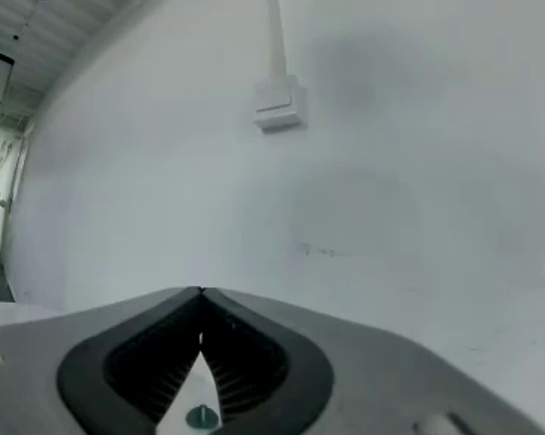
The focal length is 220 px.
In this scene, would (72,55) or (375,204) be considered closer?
(375,204)

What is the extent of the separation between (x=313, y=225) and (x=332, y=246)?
0.04 metres

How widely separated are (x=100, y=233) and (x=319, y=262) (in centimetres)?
70.0

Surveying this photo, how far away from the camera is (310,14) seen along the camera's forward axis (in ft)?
1.27

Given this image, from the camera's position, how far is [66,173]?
2.759 feet

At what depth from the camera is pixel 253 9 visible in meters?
0.45

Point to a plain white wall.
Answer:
(402,100)

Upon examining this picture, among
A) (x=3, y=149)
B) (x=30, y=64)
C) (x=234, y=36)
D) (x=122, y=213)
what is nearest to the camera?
(x=234, y=36)

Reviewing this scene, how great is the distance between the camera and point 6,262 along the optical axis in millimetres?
1624

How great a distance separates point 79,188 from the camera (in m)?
0.74

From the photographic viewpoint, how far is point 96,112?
0.76 m

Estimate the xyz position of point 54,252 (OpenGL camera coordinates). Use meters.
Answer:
(-1.083, -0.238, -0.818)

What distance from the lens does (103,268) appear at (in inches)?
23.91

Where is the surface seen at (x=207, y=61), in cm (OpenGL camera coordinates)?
(-15.4, 41.5, -49.4)

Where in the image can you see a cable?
[276, 36]

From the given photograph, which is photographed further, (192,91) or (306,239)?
(192,91)

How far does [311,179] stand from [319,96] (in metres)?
0.15

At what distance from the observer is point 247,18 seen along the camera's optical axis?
1.483 ft

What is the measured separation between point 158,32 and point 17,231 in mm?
2485
